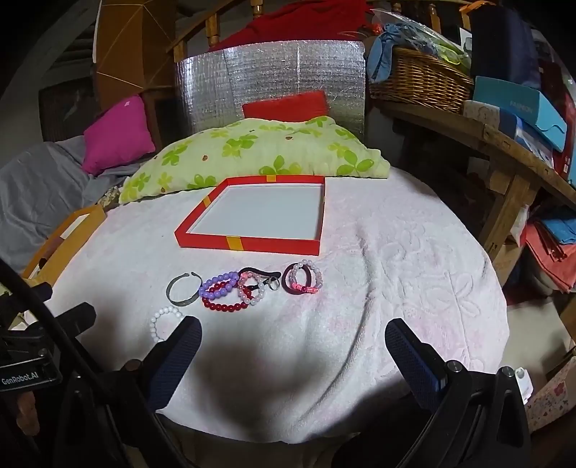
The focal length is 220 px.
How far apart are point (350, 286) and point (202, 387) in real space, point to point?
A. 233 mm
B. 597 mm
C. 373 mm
A. 233 mm
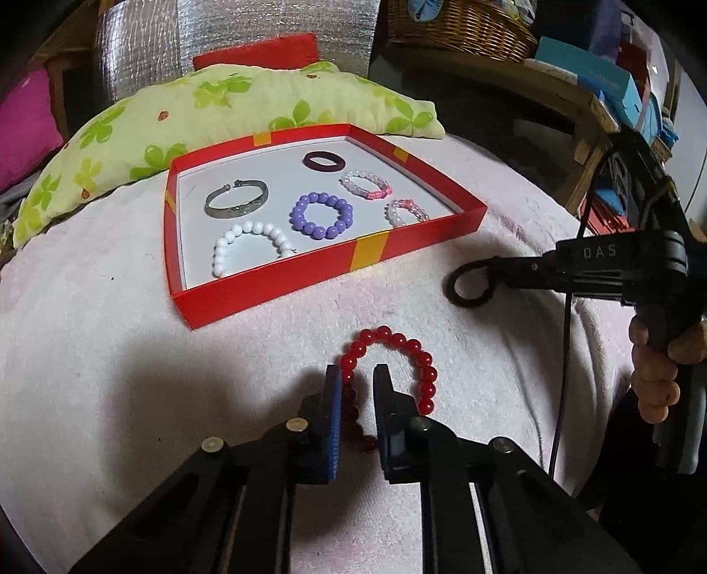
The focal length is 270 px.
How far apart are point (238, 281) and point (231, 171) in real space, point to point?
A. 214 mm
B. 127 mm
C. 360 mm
A. 214 mm
